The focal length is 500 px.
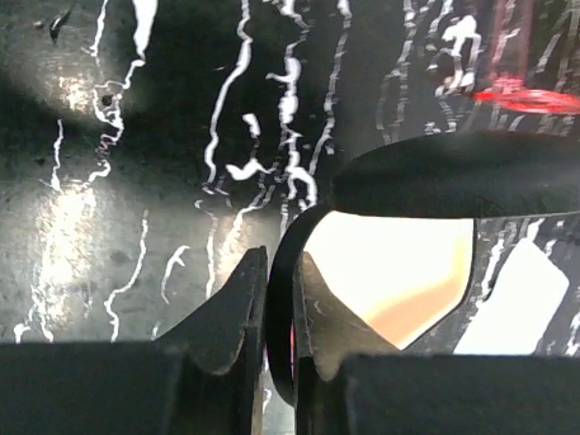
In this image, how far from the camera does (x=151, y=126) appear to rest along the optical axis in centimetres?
18.7

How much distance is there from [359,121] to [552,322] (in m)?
0.365

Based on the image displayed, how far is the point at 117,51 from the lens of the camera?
0.170m

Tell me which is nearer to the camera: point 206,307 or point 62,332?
point 206,307

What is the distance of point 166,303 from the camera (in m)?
0.220

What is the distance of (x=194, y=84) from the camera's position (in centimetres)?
19.1

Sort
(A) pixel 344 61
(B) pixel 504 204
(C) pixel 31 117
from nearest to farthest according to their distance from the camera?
(B) pixel 504 204, (C) pixel 31 117, (A) pixel 344 61

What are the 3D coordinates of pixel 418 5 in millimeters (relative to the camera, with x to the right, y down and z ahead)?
(64, -107, 244)

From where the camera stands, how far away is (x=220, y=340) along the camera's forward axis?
8.2 cm

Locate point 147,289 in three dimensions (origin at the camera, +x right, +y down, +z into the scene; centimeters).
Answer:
(-6.1, 3.1, 21.1)

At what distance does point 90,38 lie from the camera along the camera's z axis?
0.164 m

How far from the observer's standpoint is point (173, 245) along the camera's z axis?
0.693 feet

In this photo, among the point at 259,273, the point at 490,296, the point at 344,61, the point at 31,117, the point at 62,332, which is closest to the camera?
the point at 259,273

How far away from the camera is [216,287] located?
0.233 meters

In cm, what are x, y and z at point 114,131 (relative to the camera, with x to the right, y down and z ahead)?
(-6.4, -3.2, 17.9)

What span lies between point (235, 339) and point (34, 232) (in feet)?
0.408

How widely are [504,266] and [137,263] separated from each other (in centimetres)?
30.0

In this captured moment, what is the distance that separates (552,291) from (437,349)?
0.167 meters

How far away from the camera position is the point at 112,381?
3.4 cm

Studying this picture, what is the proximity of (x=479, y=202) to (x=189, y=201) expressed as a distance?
0.135 metres

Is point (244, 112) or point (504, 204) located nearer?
point (504, 204)

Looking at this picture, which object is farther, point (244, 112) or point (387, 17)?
point (387, 17)

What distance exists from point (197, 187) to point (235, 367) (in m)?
0.140
